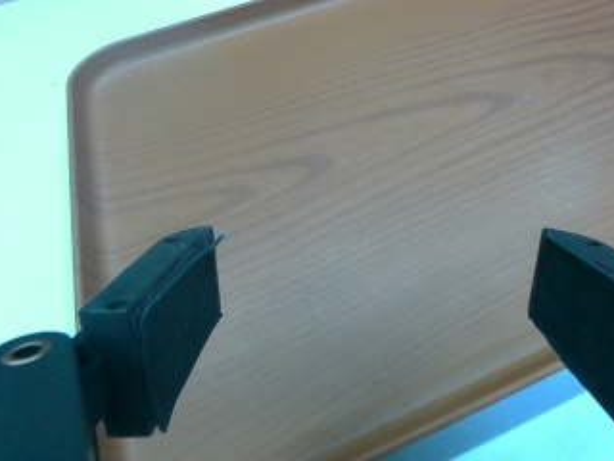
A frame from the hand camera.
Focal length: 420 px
**Question:** Estimate, in the real 3D scene, the distance from the point at [334, 27] to the point at [108, 340]. Use centimeters.
**Answer:** 24.7 centimeters

**Question:** Estimate, in the real 3D scene, the distance from the point at [298, 329] to the point at [307, 435]. Use centimeters.
**Answer:** 3.6 centimeters

**Question:** Estimate, in the real 3D scene, the distance from the point at [227, 206] to the point at [229, 242]. Use centimeters.
**Answer:** 2.0 centimeters

**Question:** Depth to the point at [334, 27], please. Use centimeters.
**Answer:** 26.2 centimeters

**Question:** I want to know how far the point at [108, 340] is from the camera. Use centimeters.
**Answer:** 7.0 centimeters

**Question:** Which of the point at [440, 365] and the point at [227, 206] is at the front, depth-wise?
**Answer:** the point at [440, 365]

